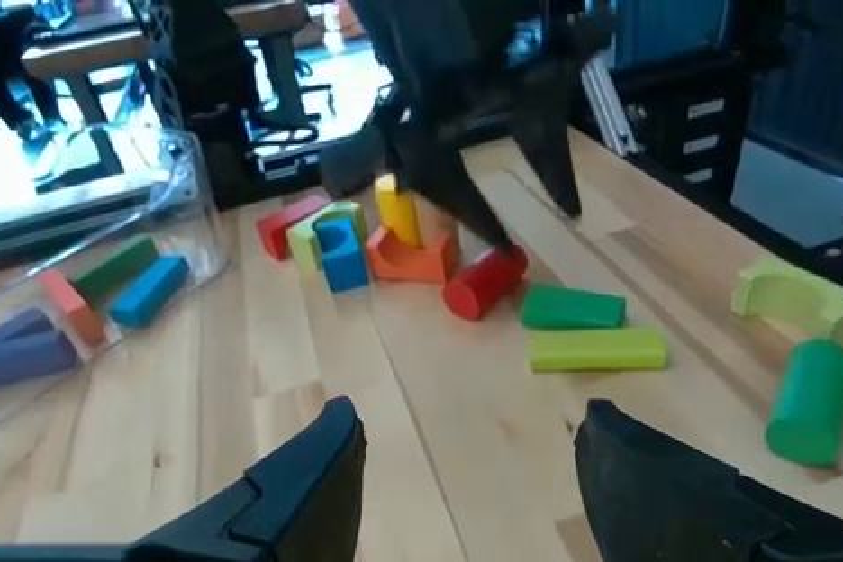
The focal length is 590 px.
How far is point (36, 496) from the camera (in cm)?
32.8
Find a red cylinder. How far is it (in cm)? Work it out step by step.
Position in the image: (487, 280)
Edges: (472, 264), (502, 298)
Span in the image = sqrt((502 - 472)^2 + (298 - 264)^2) = 45 px
Actual span ≈ 3.1 cm
Distance from the camera = focal length * actual span / span in the image = 590 * 3.1 / 45 = 40.6 cm
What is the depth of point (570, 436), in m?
0.304
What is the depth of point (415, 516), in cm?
28.2
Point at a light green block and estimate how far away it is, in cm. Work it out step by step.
Position in the image: (595, 350)
Edges: (528, 352), (667, 347)
Span in the image = sqrt((667 - 528)^2 + (352 - 347)^2) = 139 px
Actual span ≈ 7.7 cm
Distance from the camera = focal length * actual span / span in the image = 590 * 7.7 / 139 = 32.7 cm
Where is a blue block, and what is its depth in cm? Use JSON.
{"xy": [143, 299], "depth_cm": 44.3}
